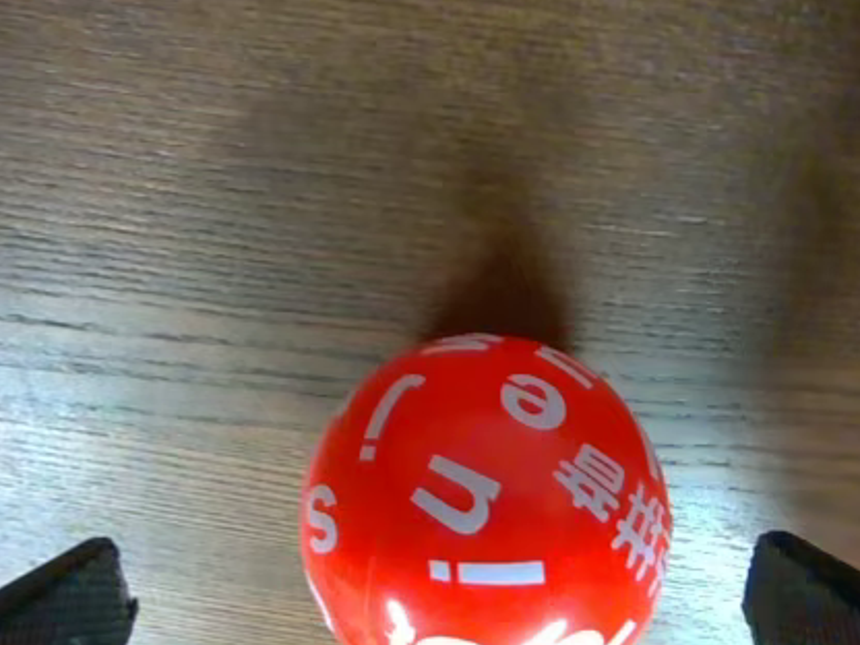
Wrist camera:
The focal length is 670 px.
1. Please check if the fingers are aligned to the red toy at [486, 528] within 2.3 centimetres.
yep
